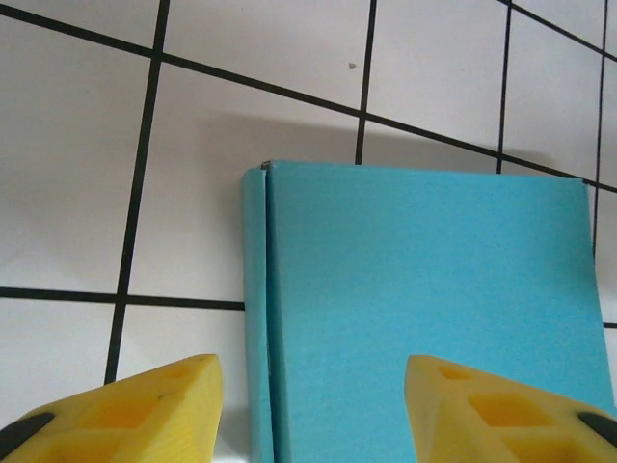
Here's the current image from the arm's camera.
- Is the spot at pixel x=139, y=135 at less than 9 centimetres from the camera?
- nope
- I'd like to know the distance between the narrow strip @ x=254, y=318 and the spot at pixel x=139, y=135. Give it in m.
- About 0.087 metres.
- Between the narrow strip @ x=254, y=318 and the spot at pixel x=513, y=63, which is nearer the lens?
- The narrow strip @ x=254, y=318, I think.
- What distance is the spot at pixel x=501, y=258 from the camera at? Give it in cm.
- 18.9 centimetres or so.
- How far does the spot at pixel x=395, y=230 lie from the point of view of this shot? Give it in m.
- 0.165 metres, roughly.
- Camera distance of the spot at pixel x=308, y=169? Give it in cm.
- 15.0 centimetres or so.
